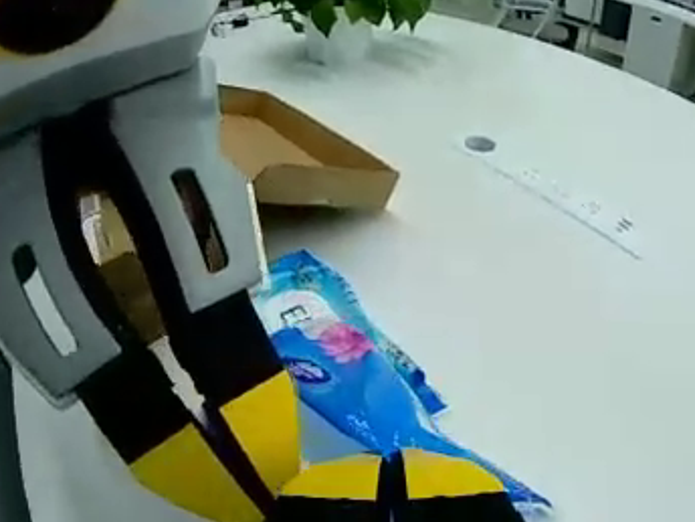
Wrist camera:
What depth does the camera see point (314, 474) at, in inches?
It's 3.6 inches away.
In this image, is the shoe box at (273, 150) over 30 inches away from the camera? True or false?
False.
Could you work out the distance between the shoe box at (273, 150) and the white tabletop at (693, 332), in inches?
About 18.3 inches, straight-line.
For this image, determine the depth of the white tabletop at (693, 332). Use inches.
Estimated at 10.7 inches.
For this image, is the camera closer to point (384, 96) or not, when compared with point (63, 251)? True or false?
False.
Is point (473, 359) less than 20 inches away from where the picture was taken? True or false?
True.
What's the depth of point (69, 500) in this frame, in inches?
About 9.0 inches.
